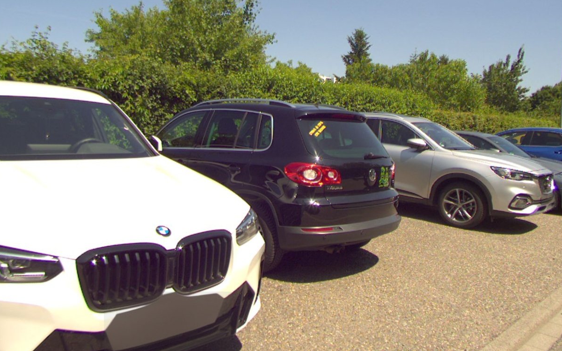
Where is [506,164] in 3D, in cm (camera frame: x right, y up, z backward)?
(320, 17, -692)

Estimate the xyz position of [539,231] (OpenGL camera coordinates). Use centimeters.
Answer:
(381, -78, -730)

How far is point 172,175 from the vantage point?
297cm

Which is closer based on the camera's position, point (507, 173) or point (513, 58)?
point (507, 173)

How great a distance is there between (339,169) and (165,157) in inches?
65.5

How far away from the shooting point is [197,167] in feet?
11.0

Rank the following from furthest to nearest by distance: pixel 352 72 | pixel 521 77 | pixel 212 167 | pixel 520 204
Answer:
pixel 521 77 > pixel 352 72 > pixel 520 204 > pixel 212 167

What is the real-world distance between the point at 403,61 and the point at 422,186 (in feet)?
52.7

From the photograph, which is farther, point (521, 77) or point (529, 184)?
point (521, 77)

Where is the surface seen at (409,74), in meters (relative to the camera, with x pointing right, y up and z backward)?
(5.86, 4.48, -21.62)

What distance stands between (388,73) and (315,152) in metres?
18.1

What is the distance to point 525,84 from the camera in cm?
3157

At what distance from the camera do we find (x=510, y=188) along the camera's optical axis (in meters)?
6.95

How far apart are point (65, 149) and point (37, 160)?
0.57 meters

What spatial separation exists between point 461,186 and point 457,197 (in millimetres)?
181

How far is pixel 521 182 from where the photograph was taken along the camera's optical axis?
6874 millimetres

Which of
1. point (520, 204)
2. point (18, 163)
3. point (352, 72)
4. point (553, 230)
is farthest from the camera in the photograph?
point (352, 72)

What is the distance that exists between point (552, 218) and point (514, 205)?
6.71 ft

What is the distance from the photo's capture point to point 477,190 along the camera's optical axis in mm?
7174

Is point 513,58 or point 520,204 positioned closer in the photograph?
point 520,204

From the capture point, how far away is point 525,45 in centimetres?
3117

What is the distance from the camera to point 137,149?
3576mm

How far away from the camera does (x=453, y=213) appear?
7426mm
